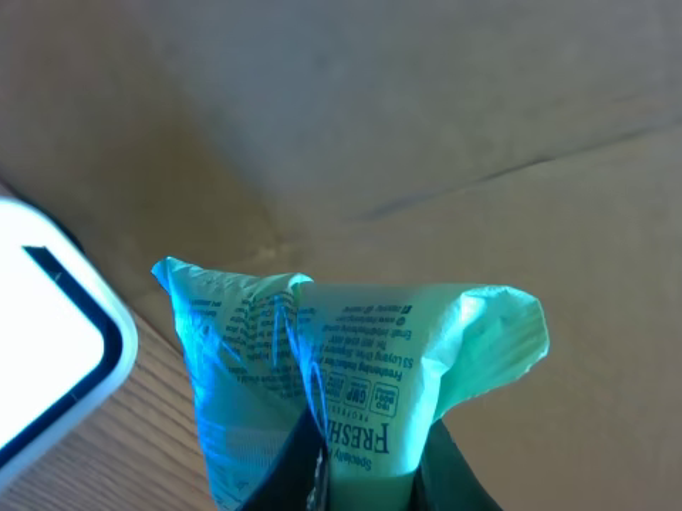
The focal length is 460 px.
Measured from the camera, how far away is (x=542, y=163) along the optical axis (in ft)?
0.553

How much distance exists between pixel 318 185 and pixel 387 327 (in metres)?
0.141

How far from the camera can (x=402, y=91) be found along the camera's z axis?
0.168m

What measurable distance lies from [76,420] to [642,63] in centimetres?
23.3

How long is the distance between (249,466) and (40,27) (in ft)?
0.652

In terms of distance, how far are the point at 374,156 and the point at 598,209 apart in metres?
0.091

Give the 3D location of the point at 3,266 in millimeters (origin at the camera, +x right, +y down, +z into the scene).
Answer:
(-118, 4, 168)

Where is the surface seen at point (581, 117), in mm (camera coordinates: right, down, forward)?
(83, -48, 153)

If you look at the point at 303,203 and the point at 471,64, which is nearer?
the point at 471,64

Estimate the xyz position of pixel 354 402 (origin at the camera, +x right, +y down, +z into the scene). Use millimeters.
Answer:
(2, 24, 74)

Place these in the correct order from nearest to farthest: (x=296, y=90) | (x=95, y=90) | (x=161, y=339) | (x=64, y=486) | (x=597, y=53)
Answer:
(x=597, y=53)
(x=296, y=90)
(x=95, y=90)
(x=64, y=486)
(x=161, y=339)

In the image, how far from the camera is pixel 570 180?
0.169 m

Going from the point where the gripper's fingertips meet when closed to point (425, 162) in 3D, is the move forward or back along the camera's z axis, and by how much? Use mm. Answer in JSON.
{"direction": "forward", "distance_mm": 90}

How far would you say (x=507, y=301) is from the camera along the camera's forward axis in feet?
0.250

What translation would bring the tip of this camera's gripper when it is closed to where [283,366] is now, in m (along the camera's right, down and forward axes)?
(-0.018, -0.011, 0.005)

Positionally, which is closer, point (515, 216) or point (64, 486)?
point (515, 216)

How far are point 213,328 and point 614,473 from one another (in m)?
0.301

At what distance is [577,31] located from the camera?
0.450 feet

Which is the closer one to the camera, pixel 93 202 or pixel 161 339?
pixel 93 202

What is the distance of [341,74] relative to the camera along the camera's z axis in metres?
0.172

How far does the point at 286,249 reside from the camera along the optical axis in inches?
9.63

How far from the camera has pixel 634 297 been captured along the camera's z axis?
7.64 inches

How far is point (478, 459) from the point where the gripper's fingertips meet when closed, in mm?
276

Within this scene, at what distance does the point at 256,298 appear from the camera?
0.365 ft

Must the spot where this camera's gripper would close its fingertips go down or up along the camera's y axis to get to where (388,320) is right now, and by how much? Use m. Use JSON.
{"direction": "up", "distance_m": 0.024}

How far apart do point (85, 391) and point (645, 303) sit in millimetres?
234

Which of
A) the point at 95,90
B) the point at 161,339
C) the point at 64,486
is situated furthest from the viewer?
the point at 161,339
